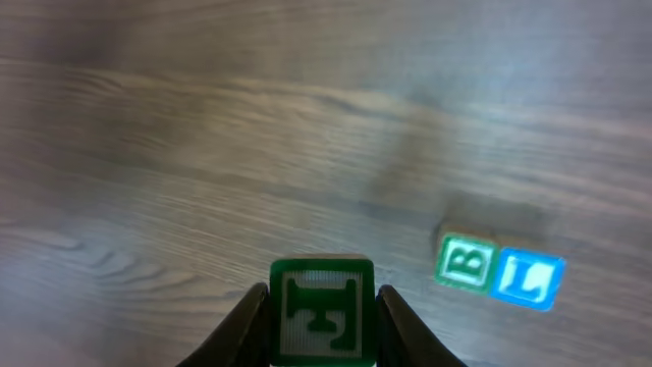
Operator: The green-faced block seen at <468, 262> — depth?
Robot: 17.7 centimeters.
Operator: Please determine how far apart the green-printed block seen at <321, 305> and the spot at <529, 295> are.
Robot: 13.6 centimeters.
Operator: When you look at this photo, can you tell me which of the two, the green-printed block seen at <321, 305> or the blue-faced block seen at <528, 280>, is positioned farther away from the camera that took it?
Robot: The blue-faced block.
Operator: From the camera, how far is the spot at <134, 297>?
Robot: 29.8 centimeters.
